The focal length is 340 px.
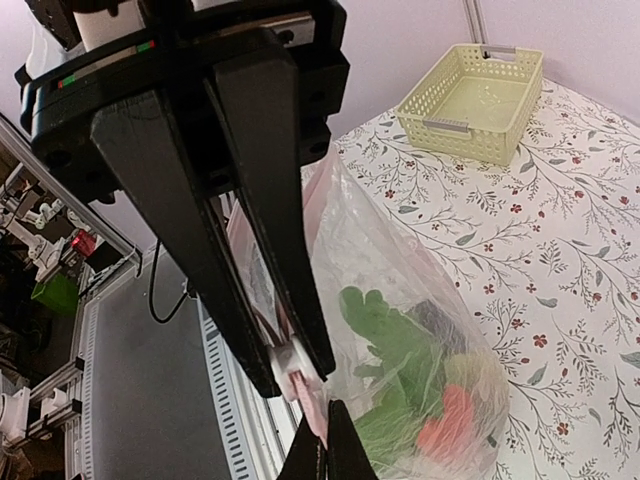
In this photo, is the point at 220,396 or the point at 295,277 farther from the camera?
the point at 220,396

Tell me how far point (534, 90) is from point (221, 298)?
2.142 feet

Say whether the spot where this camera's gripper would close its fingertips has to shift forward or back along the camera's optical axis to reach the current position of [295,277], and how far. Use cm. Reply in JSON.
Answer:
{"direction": "back", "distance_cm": 1.7}

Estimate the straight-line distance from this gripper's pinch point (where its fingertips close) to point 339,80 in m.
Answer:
0.106

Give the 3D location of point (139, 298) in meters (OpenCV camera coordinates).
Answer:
(-0.406, 0.134, 0.679)

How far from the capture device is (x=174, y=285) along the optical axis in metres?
0.648

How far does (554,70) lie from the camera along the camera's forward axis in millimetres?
554

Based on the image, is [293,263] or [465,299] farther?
[465,299]

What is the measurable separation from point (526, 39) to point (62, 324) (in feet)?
11.863

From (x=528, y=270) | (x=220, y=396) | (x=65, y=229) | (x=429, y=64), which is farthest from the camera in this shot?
(x=65, y=229)

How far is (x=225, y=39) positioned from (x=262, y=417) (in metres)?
0.440

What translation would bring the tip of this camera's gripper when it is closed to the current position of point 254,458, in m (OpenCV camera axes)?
(-0.087, 0.229, 0.275)

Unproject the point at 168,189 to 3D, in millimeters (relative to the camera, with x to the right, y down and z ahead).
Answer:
(-33, -11, 69)

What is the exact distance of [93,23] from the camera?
0.063m

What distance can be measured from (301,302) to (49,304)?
10.697 ft

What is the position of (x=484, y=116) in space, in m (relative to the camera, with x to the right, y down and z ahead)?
(0.309, -0.231, 0.568)

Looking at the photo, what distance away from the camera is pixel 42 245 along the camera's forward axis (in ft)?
3.298

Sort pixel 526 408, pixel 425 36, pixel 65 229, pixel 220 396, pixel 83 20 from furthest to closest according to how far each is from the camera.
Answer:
pixel 65 229
pixel 425 36
pixel 220 396
pixel 526 408
pixel 83 20

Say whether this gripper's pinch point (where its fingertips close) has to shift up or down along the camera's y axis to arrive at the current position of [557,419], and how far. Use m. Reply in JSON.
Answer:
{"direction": "down", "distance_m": 0.135}

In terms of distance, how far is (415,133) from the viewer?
1.849 feet

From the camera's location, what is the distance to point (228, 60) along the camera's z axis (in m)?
0.070

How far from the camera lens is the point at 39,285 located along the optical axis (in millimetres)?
2258

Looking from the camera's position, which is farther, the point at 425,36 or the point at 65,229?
the point at 65,229

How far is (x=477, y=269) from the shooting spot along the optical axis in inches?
16.06

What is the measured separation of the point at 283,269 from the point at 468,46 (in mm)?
752

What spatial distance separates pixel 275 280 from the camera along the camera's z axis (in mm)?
77

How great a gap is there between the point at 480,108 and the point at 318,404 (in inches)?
26.19
